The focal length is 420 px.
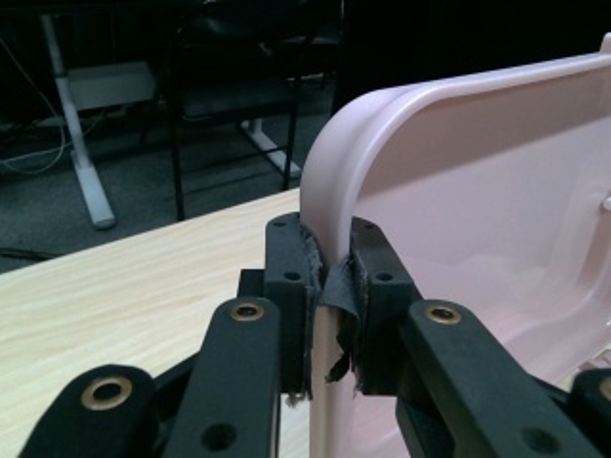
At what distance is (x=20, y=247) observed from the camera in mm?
1263

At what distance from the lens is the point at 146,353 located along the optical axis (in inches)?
13.50

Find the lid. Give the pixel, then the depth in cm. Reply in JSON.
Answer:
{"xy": [499, 191], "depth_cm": 18.8}

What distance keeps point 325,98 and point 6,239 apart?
1779mm

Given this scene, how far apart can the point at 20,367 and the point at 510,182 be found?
0.371 metres

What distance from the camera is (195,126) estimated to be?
119.4cm

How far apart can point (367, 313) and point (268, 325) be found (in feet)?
0.068

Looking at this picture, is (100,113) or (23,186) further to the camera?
(100,113)

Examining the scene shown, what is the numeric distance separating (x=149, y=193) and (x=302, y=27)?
2.685 feet

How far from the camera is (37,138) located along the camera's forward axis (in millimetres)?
1733

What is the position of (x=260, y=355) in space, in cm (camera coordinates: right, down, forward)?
(-0.7, 1.9, 6.1)

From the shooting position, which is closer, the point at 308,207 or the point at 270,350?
the point at 270,350

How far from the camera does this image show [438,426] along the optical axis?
2.72 inches

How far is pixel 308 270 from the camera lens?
0.282 ft

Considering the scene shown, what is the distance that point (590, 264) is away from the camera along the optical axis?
0.254 meters

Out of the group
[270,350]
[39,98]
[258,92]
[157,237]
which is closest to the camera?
[270,350]

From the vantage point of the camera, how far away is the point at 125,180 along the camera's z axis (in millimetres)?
1591

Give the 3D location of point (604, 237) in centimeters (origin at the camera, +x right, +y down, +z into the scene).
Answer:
(17.1, 0.5, 24.6)
